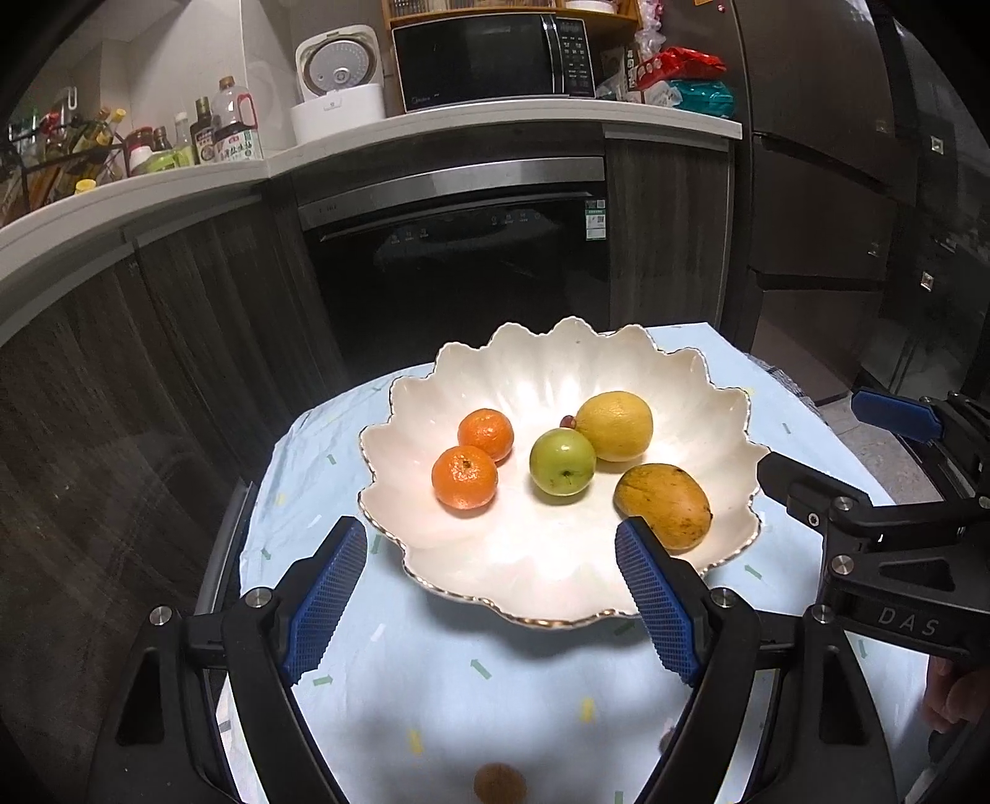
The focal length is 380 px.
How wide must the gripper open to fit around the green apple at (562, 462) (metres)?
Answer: 0.047 m
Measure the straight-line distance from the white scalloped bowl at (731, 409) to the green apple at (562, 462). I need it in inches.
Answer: I get 5.5 in.
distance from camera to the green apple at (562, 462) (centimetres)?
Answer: Looks like 25.3 cm.
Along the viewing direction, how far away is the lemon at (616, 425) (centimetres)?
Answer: Somewhere near 26.3 cm.
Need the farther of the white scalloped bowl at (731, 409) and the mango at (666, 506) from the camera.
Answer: Looks like the white scalloped bowl.
